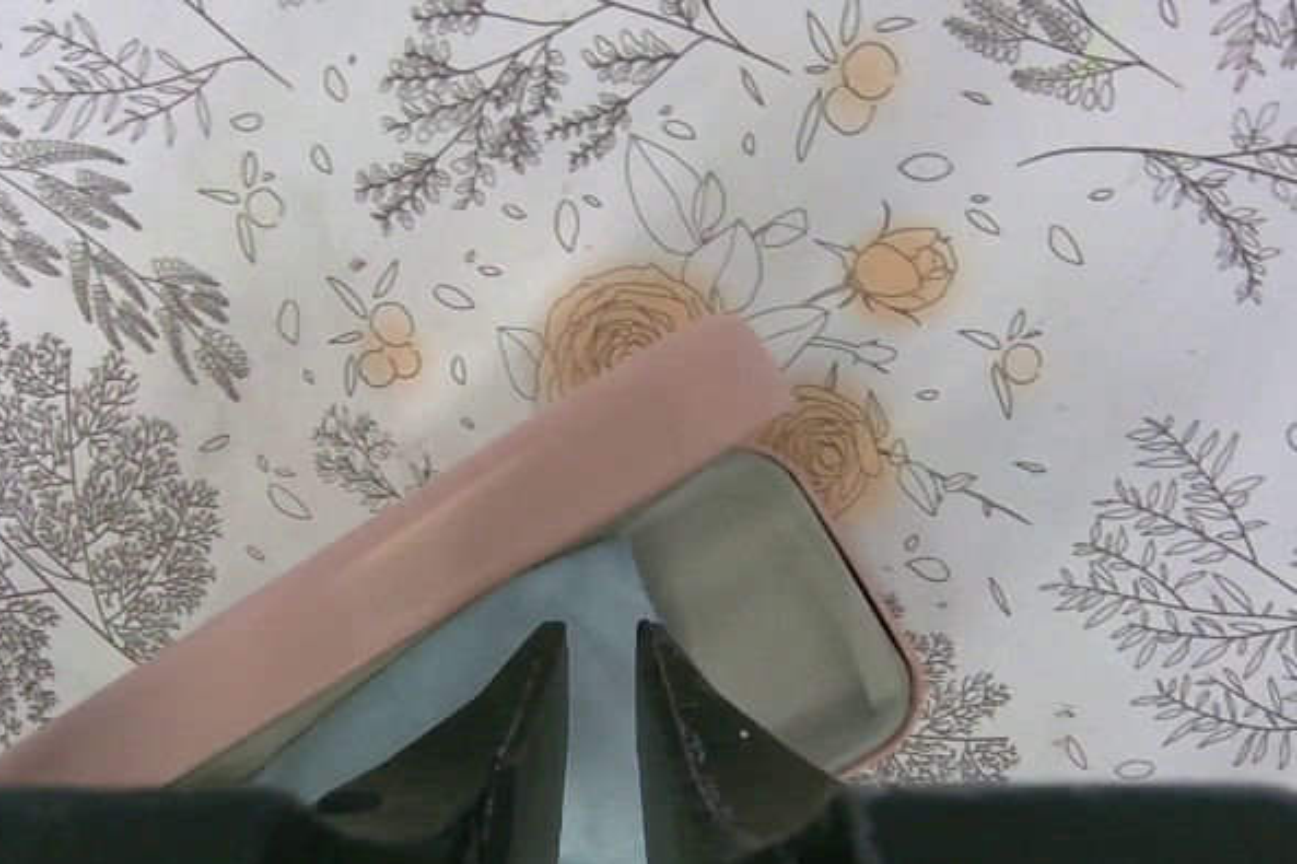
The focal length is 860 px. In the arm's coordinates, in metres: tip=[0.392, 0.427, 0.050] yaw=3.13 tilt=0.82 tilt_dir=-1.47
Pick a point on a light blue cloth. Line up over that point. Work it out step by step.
Light blue cloth: at (589, 589)
Spot straight below the gripper: (608, 626)
Offset right in the image ≈ -0.004 m
Offset up in the image ≈ 0.008 m
Image right, in the arm's axes = (cos(yaw), sin(yaw)) = (cos(3.13), sin(3.13)) = (-1.000, 0.012)
Image up, in the arm's axes = (-sin(yaw), cos(yaw)) = (-0.012, -1.000)
Move = offset right * image right + offset up * image up = -0.004 * (-1.000, 0.012) + 0.008 * (-0.012, -1.000) = (0.004, -0.008) m
Goal = tip + move = (0.392, 0.427) + (0.004, -0.008) = (0.396, 0.419) m
Distance to move = sqrt(0.004^2 + (-0.008)^2) = 0.009 m
Lined up already (within 0.02 m)? 0.009 < 0.02, so yes
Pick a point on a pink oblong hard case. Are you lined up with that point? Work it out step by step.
Pink oblong hard case: at (521, 501)
Spot straight below the gripper: (608, 626)
Offset right in the image ≈ -0.001 m
Offset up in the image ≈ 0.026 m
Image right, in the arm's axes = (cos(yaw), sin(yaw)) = (cos(3.13), sin(3.13)) = (-1.000, 0.012)
Image up, in the arm's axes = (-sin(yaw), cos(yaw)) = (-0.012, -1.000)
Move = offset right * image right + offset up * image up = -0.001 * (-1.000, 0.012) + 0.026 * (-0.012, -1.000) = (0.001, -0.026) m
Goal = tip + move = (0.392, 0.427) + (0.001, -0.026) = (0.393, 0.401) m
Distance to move = sqrt(0.001^2 + (-0.026)^2) = 0.026 m
Lined up (within 0.02 m)? 0.026 >= 0.02, so no
